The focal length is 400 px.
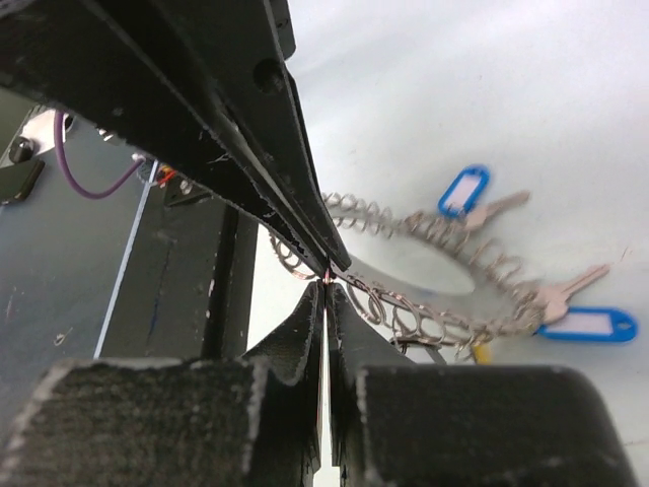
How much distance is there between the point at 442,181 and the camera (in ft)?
0.991

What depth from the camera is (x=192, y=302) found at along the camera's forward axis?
0.347m

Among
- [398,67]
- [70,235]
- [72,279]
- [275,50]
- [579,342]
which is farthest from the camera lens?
[70,235]

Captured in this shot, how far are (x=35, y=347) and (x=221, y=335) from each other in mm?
238

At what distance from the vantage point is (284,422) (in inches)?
1.92

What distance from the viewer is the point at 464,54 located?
361mm

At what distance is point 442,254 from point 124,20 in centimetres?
23.6

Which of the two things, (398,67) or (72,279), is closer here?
(398,67)

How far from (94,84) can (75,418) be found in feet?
0.231

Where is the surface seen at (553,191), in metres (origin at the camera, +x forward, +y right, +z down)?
(0.261, 0.149, -0.037)

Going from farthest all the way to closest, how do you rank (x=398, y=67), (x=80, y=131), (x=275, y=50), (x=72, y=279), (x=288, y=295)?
(x=80, y=131) → (x=72, y=279) → (x=398, y=67) → (x=288, y=295) → (x=275, y=50)

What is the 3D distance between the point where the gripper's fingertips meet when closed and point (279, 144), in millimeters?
62

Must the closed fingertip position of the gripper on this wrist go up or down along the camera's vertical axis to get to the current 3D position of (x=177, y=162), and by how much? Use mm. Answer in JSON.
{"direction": "up", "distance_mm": 38}

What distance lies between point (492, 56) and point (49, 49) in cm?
36.2

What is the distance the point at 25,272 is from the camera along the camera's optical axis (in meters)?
0.497

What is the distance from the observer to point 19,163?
658mm

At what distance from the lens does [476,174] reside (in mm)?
289

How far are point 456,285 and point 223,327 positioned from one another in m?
0.189

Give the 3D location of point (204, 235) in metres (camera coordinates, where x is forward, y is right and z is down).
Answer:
(0.384, -0.121, -0.010)

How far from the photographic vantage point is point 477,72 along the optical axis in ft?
1.126

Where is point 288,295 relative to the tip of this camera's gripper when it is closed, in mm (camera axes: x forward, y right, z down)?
(161, -30, 22)

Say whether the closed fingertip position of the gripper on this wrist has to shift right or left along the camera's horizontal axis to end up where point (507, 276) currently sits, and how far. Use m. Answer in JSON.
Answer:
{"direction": "right", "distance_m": 0.112}

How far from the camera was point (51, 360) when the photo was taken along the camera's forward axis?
389 millimetres

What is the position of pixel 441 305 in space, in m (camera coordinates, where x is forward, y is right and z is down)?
(0.251, 0.071, 0.038)

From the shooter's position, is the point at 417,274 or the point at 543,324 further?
the point at 417,274

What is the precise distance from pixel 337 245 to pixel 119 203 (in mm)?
434

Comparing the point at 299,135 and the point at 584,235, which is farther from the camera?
the point at 584,235
